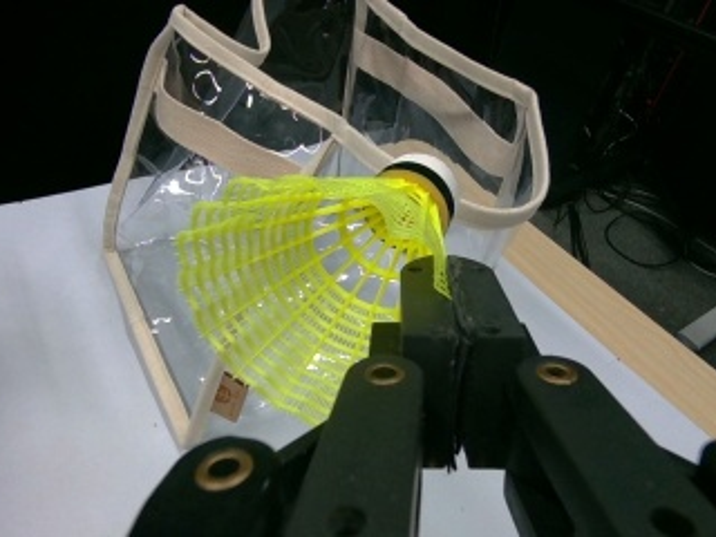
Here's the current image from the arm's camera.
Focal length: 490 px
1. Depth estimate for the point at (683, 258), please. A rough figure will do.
152cm.
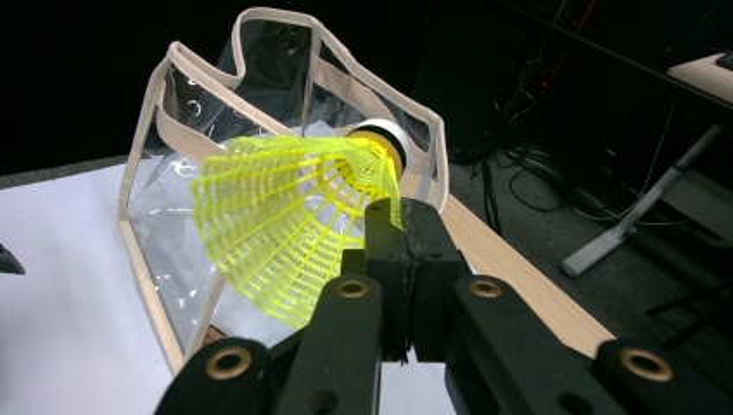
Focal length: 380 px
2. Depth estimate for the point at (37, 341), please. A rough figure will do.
31cm.
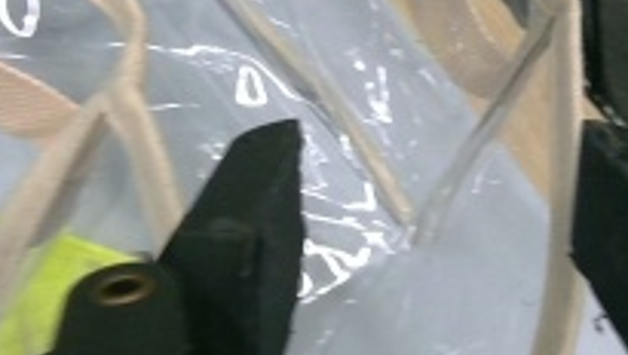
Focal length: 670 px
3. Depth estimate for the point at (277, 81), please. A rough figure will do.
37cm.
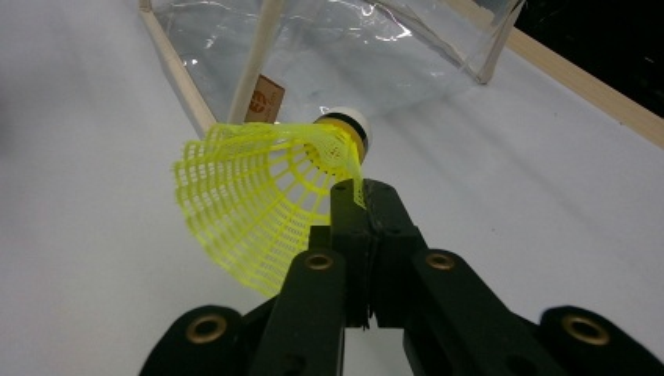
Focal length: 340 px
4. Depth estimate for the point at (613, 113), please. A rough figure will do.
34cm.
